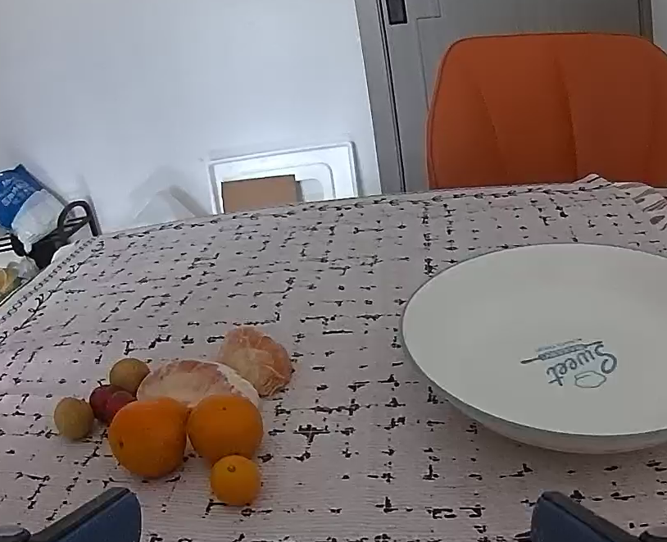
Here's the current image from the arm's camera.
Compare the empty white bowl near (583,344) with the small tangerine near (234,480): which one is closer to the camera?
the small tangerine

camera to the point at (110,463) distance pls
0.323 meters

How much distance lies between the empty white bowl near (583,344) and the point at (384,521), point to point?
0.174 meters

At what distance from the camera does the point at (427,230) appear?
0.556 meters

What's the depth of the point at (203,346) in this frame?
0.426 meters

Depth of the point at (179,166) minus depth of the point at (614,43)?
1.114 meters

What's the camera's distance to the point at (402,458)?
0.293 meters

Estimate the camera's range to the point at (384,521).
0.255 meters

